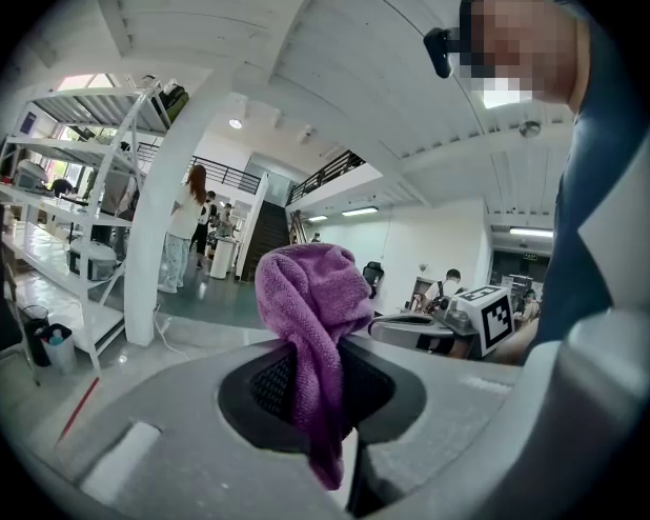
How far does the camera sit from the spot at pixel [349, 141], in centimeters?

172.7

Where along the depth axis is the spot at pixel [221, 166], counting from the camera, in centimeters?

541.1

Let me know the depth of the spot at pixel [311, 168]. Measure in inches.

274.9

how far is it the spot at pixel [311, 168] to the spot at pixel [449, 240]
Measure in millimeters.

6752

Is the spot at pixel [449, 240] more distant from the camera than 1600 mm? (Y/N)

Y

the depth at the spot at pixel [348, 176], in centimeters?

309.4

